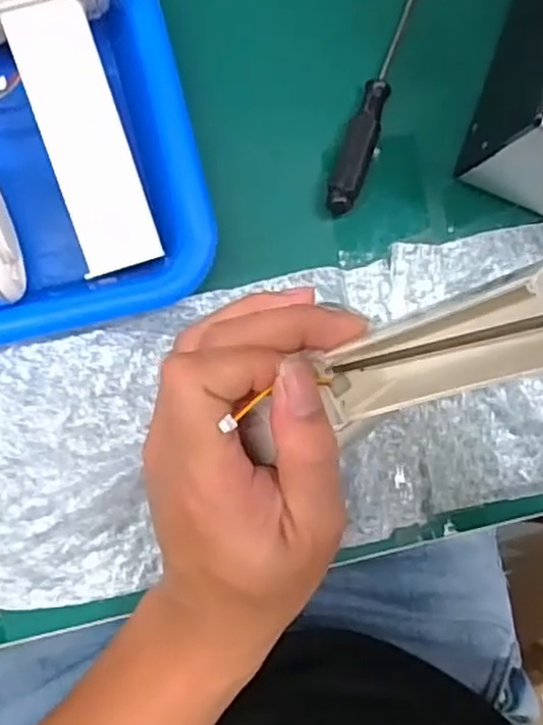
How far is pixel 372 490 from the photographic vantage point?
1.041ft

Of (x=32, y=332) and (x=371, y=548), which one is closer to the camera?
(x=32, y=332)

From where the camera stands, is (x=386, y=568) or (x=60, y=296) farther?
(x=386, y=568)

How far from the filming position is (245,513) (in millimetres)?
232

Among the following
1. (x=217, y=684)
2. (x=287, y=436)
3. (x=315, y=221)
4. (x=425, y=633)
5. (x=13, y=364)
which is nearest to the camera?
(x=287, y=436)

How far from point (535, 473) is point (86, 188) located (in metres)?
0.233

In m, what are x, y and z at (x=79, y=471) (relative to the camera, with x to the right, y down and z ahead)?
(-0.082, 0.047, 0.302)

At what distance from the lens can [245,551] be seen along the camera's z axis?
232 mm

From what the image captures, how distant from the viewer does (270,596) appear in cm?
24.6

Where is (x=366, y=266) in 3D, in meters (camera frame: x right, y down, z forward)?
(0.043, -0.044, 0.326)

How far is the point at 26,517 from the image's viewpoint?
29.7 cm

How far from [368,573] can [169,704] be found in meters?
0.232

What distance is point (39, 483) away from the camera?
0.299 meters

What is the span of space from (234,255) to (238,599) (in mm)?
151

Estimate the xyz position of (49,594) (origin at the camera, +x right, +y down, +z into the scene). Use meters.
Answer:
(-0.094, 0.098, 0.298)

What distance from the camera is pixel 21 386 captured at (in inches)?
11.75

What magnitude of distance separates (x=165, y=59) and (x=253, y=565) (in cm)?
19.9

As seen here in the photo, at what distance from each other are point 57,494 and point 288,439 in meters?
0.122

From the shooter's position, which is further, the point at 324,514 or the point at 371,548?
the point at 371,548

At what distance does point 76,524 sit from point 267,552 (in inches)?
4.00

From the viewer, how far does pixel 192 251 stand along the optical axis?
0.956 ft

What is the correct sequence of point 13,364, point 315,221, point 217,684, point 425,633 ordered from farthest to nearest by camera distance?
1. point 425,633
2. point 315,221
3. point 13,364
4. point 217,684

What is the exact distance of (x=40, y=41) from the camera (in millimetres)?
269
